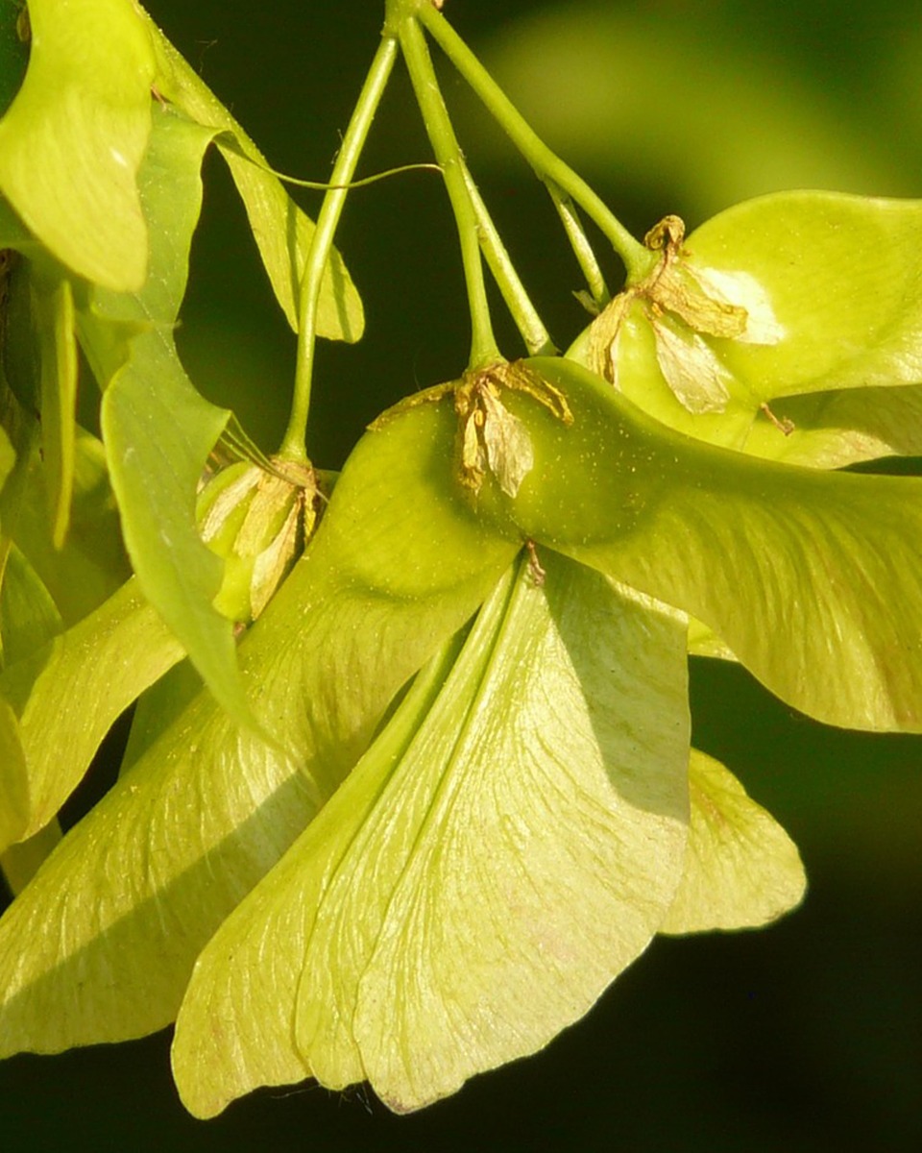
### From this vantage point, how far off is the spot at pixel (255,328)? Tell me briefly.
17.1 centimetres from the camera.

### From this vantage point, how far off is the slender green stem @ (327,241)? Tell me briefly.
12.7 centimetres from the camera.

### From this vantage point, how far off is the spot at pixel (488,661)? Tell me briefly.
12.0 centimetres from the camera.

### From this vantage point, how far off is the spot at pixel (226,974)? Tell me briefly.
11.5 centimetres from the camera.

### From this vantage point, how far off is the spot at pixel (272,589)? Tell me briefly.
12.4 centimetres from the camera.

